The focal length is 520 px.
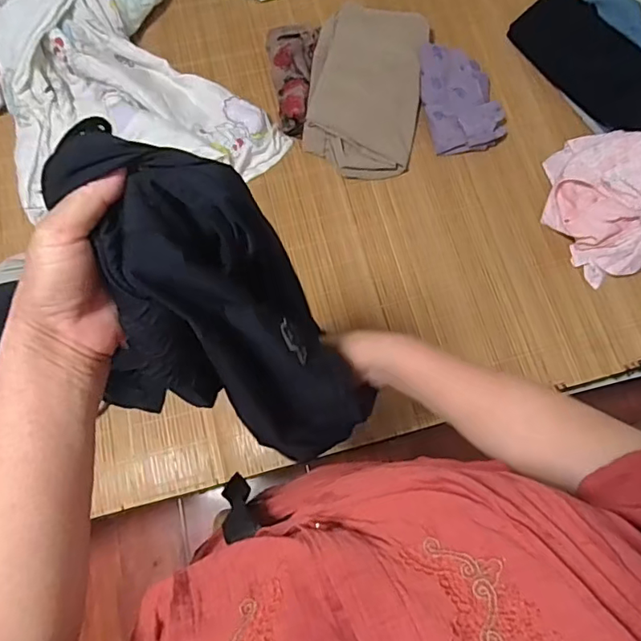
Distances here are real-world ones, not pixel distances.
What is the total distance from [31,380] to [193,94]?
0.845 meters

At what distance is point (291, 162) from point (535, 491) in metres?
0.842

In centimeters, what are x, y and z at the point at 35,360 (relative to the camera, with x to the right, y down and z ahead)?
(-16.0, 2.2, 30.6)

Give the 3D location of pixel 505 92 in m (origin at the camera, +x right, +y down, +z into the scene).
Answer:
(0.374, -0.461, 1.019)

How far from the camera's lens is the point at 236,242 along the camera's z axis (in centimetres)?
33.4

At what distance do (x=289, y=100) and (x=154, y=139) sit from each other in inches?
10.05

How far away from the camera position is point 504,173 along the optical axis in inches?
39.18

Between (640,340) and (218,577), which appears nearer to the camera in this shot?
(218,577)

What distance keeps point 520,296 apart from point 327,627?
0.794 meters

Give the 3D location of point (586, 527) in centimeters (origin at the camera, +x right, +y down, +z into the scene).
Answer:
(12.7, 9.8, 24.8)

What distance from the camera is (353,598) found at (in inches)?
9.64

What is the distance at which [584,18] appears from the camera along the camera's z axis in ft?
3.349

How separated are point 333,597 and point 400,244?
770 mm

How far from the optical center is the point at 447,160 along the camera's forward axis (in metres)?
0.999

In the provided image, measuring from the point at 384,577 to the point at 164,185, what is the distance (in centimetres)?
24.2

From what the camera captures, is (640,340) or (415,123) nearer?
(640,340)

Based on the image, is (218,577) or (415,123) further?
(415,123)

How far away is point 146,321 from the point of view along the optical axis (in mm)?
317

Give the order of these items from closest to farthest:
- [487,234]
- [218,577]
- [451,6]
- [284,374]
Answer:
1. [218,577]
2. [284,374]
3. [487,234]
4. [451,6]

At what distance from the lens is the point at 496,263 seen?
948 millimetres

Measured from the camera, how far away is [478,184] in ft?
3.267

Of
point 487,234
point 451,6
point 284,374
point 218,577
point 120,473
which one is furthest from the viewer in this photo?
point 451,6

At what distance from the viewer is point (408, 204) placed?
97.4cm
